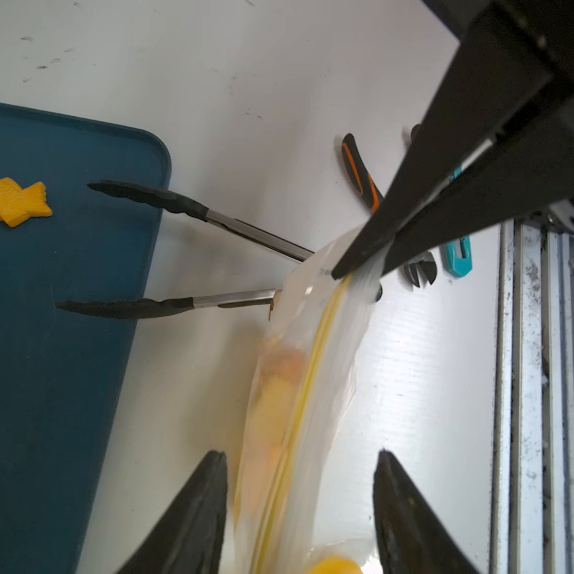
[request] How far would the fingers have to move in a straight line to touch the dark blue tray at [16, 397] (inches)?
[reply] 10.0 in
